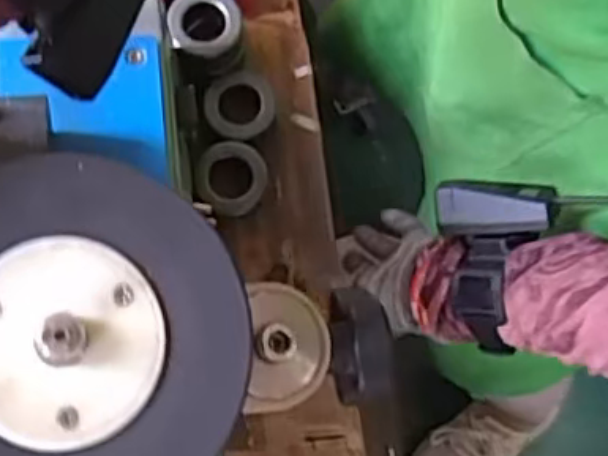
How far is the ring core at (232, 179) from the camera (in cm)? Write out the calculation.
Opposite edges: (232, 140), (232, 218)
Real span ≈ 6.5 cm
Span in the image = 218 − 140 = 78 px
Focal length ≈ 890 px
Distance from the camera = focal length × real span / span in the image = 890 × 6.5 / 78 = 74.2 cm
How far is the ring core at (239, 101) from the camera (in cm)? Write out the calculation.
Opposite edges: (202, 105), (276, 105)
Real span ≈ 6.3 cm
Span in the image = 276 − 202 = 74 px
Distance from the camera = focal length × real span / span in the image = 890 × 6.3 / 74 = 75.8 cm
